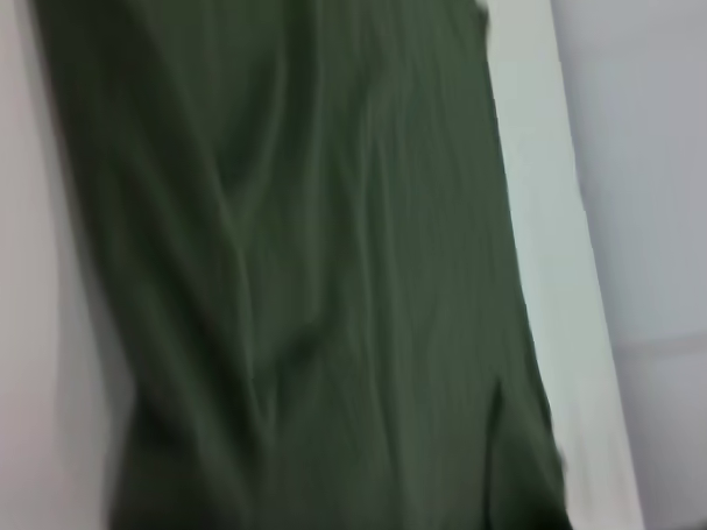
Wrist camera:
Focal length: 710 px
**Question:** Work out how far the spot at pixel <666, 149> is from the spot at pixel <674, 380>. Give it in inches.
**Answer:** 11.4

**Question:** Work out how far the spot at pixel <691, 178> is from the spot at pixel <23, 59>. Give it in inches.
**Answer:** 33.4

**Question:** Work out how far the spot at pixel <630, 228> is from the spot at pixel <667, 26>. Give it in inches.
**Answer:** 10.6

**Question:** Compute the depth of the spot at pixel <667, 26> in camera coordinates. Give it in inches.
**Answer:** 37.0

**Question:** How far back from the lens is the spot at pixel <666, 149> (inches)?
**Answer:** 36.1

